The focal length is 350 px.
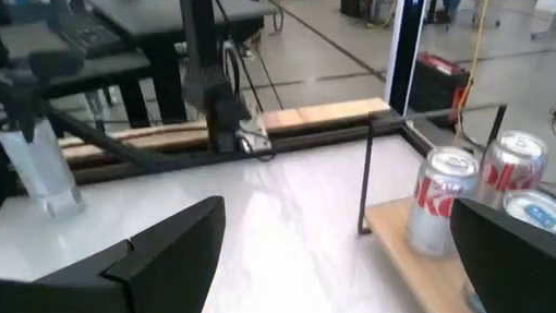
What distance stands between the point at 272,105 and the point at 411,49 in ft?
3.531

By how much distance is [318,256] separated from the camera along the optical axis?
1.578 ft

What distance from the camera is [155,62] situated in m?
0.990

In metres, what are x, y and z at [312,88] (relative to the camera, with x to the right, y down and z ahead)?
(0.293, -0.564, 2.934)

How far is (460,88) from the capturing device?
7.280 ft

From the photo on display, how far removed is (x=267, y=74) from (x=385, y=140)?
255.0 centimetres

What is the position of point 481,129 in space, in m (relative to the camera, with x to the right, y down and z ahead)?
(1.395, -0.186, 2.298)

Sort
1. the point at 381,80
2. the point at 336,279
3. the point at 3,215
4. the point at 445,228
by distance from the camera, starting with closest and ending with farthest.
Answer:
the point at 445,228 < the point at 336,279 < the point at 3,215 < the point at 381,80

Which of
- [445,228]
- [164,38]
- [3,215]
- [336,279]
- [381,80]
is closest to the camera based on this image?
[445,228]

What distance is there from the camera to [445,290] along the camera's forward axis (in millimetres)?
375

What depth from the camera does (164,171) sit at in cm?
65.0

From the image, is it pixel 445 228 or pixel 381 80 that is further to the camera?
pixel 381 80

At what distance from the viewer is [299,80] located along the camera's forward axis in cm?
307.6

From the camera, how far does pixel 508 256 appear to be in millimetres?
76

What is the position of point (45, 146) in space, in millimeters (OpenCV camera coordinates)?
(-312, -13, 500)

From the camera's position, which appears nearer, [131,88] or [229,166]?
[229,166]

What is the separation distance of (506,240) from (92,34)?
1.216m

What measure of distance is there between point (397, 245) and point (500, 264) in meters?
0.376

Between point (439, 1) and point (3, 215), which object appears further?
point (439, 1)

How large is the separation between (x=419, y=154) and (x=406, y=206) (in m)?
0.227

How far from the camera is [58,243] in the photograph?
0.521m

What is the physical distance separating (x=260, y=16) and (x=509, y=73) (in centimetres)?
302.8

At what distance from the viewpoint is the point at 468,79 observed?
221.8 centimetres
